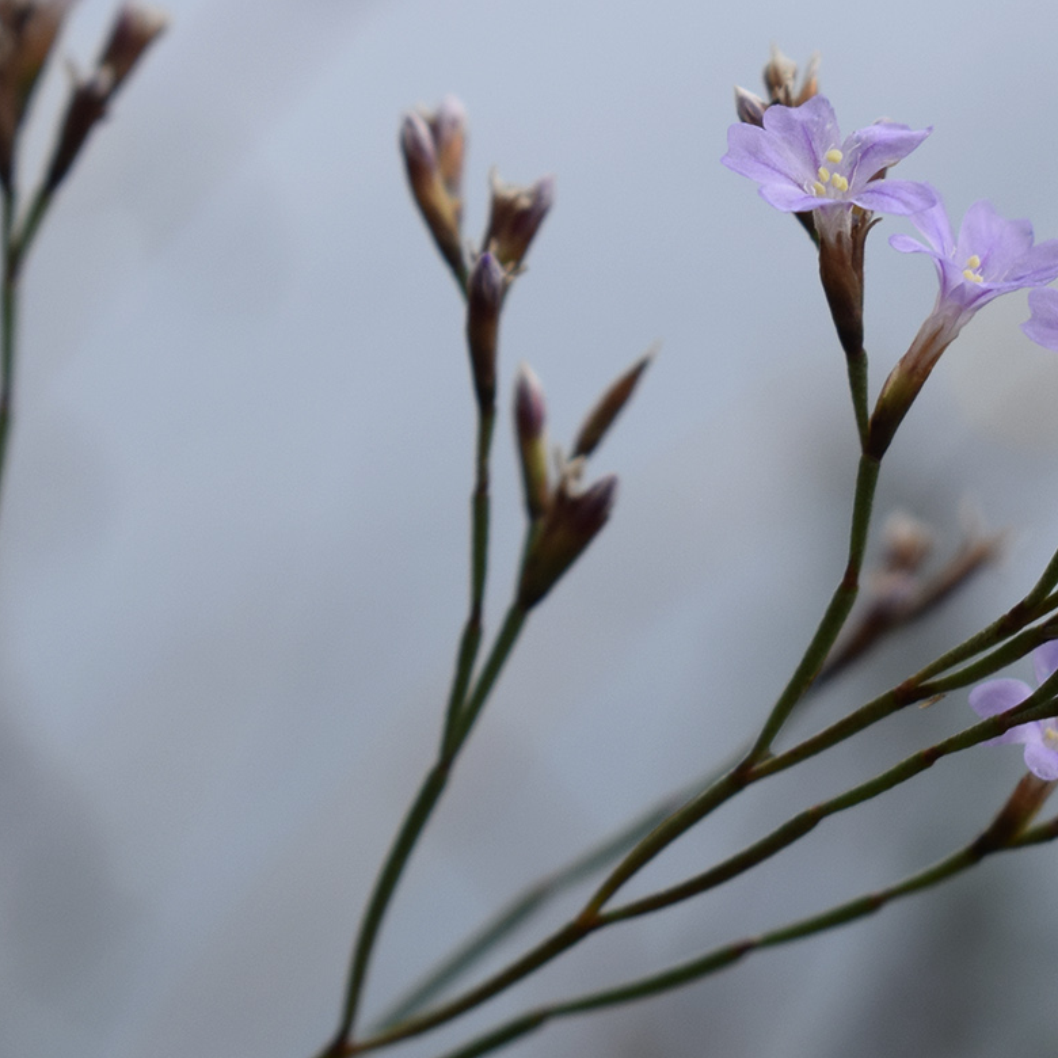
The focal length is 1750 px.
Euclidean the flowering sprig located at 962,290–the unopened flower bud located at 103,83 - 4.6 cm
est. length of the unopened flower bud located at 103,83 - 1.1 cm
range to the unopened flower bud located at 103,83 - 8.9 cm
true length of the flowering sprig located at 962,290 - 1.2 cm
